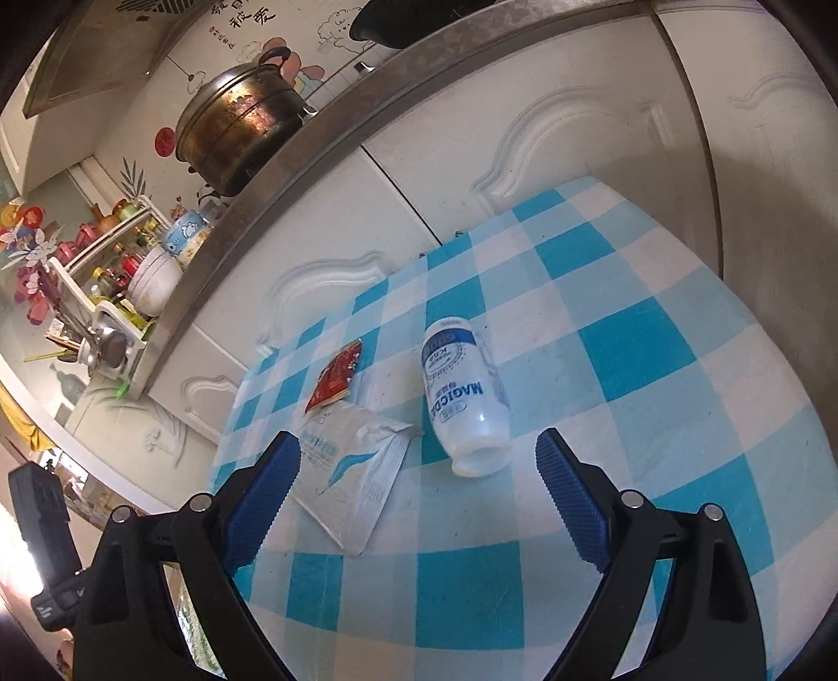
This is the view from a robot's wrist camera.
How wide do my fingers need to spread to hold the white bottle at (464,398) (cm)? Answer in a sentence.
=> To fit around the white bottle at (464,398), the fingers should spread 3.9 centimetres.
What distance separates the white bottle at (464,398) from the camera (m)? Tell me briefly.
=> The depth of the white bottle at (464,398) is 0.150 metres.
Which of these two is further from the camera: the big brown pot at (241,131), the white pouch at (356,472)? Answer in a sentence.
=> Given the big brown pot at (241,131) and the white pouch at (356,472), the farther one from the lens is the big brown pot.
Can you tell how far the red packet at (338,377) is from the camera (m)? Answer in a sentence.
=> In this image, the depth of the red packet at (338,377) is roughly 0.268 metres.
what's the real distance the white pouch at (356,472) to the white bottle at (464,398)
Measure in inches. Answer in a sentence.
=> The white pouch at (356,472) and the white bottle at (464,398) sit about 3.4 inches from each other.
